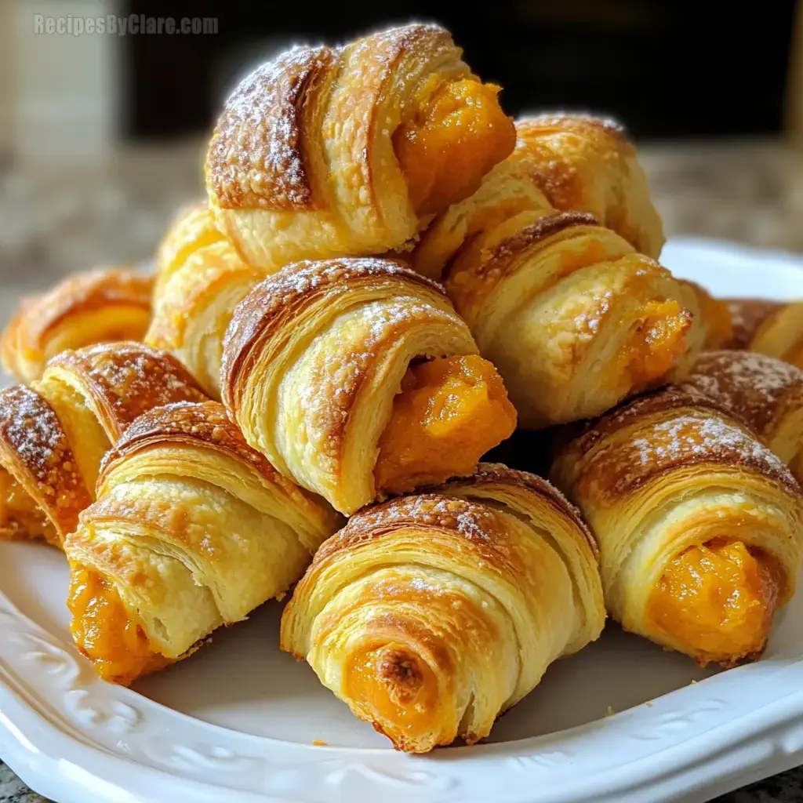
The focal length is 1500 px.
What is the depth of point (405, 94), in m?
0.340
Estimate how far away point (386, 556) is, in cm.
31.3
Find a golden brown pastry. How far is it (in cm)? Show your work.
Pixel: (447, 606)
Endpoints: (314, 669), (590, 536)
Size in the image = sqrt((590 - 314)**2 + (669 - 536)**2) = 306 px
Actual size ~ 6.3 cm
Distance from the camera = focal length * actual size / size in the image = 1500 * 6.3 / 306 = 30.9 cm
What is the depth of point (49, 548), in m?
0.376
